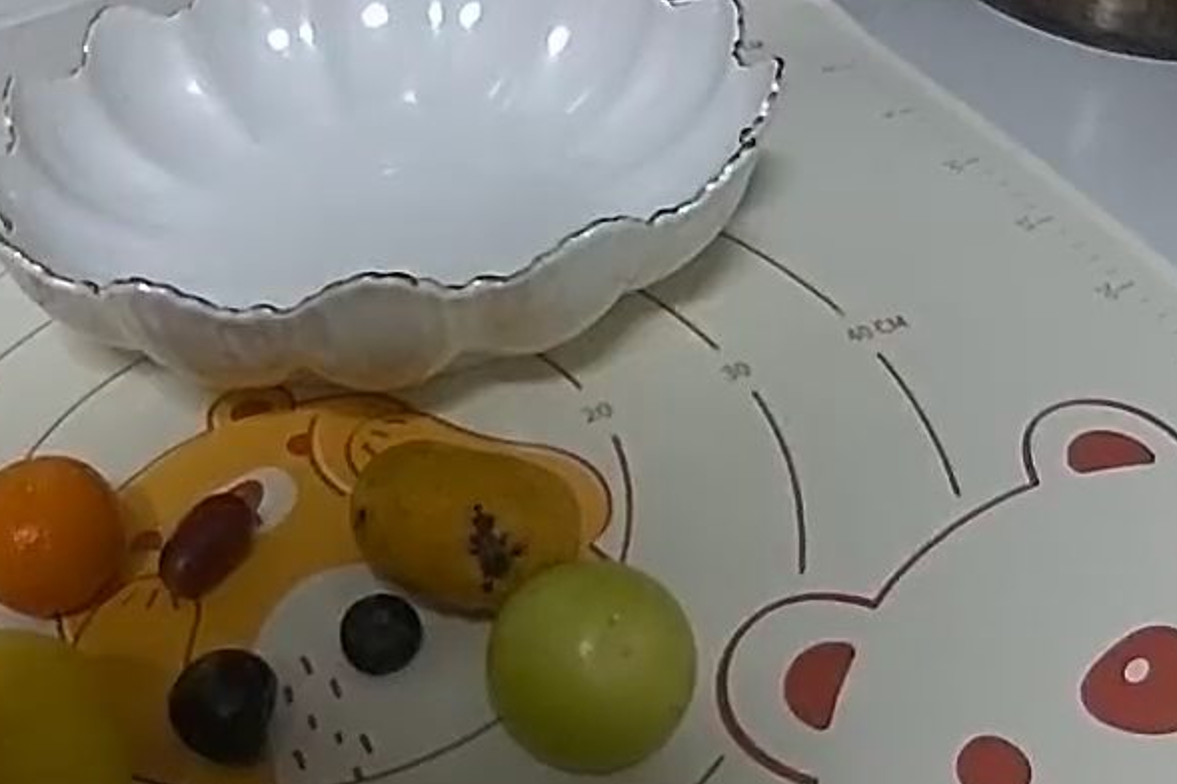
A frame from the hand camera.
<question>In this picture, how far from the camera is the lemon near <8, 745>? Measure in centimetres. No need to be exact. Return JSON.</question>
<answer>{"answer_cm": 25}</answer>
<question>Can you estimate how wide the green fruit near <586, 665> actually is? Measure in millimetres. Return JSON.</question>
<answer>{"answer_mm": 48}</answer>
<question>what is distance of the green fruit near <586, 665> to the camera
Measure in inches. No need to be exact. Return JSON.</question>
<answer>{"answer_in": 11}</answer>
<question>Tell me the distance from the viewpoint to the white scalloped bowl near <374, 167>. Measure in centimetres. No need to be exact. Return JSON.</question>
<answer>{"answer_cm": 49}</answer>
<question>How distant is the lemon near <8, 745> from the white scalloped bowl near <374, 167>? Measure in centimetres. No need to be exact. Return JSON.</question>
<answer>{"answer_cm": 31}</answer>
